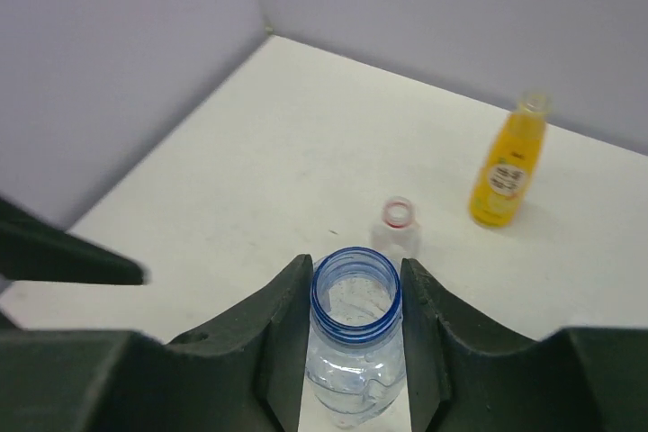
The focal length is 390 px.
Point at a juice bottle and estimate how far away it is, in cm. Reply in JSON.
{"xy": [505, 175], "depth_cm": 47.3}
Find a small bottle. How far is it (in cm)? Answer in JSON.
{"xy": [396, 229], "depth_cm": 41.2}
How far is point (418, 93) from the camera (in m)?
0.731
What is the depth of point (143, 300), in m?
0.562
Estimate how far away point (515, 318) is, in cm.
50.2
